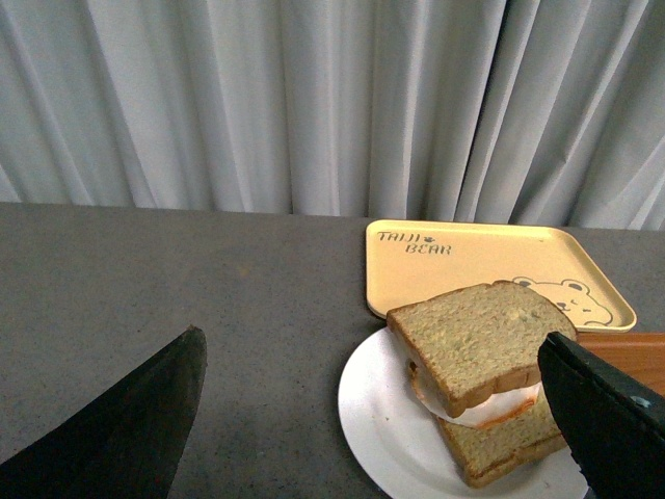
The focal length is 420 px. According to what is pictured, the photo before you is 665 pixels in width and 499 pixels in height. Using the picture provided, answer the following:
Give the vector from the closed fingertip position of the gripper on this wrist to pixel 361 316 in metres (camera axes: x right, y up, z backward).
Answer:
(0.025, -0.050, -0.379)

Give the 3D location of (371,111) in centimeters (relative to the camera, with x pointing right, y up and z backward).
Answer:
(5.9, 21.5, -62.1)

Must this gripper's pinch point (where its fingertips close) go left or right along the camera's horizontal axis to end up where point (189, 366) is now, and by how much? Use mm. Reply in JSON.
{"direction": "left", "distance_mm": 40}

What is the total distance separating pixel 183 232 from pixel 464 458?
524mm

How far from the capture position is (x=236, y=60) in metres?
0.576

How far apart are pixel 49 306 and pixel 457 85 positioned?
59.9cm

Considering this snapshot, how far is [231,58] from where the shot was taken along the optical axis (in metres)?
0.570

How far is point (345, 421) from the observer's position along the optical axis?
330mm

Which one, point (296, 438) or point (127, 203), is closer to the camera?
point (296, 438)

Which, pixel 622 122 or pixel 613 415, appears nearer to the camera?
pixel 613 415

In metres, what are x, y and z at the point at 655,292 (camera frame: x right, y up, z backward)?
(0.414, -0.048, -0.526)

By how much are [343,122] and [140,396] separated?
0.597 meters

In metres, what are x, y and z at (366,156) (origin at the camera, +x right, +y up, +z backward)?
(0.055, 0.157, -0.661)

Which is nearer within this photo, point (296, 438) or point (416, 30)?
point (296, 438)

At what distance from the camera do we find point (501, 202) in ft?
2.117

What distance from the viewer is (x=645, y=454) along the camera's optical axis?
2.75 inches

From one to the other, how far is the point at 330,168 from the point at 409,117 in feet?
0.465

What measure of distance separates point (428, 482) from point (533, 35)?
1.701 feet

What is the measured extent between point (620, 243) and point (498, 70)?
0.327 meters

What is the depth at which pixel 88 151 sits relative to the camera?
2.207 ft

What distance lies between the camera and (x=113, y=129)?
25.30 inches

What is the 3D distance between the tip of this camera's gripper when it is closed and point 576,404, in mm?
46

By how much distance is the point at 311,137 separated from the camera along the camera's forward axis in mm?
613

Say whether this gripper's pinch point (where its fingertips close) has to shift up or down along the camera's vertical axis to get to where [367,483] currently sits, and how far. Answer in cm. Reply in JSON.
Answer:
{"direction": "down", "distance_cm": 15.4}

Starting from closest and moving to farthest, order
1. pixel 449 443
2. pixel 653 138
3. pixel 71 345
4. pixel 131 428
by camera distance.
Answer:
pixel 131 428 < pixel 449 443 < pixel 71 345 < pixel 653 138

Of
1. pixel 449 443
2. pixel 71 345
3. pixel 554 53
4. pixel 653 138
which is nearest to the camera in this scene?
pixel 449 443

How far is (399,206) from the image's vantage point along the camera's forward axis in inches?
26.29
